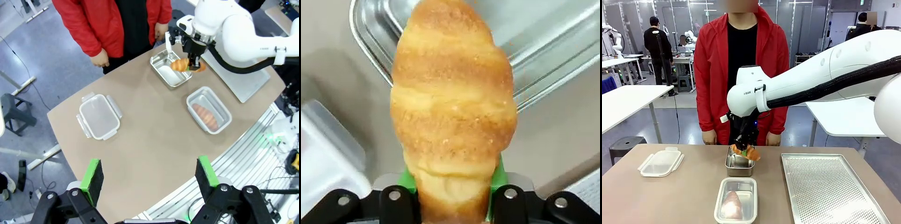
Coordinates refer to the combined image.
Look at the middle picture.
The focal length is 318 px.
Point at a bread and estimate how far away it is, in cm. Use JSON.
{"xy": [453, 104], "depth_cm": 10.4}
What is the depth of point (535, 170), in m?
0.296
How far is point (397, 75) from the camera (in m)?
0.111
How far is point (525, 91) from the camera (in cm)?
21.8
